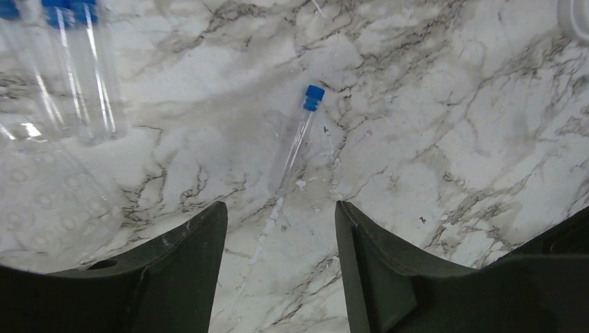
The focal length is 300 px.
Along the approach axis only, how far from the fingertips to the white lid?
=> About 211mm.
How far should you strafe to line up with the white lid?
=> That's 269mm to the right.
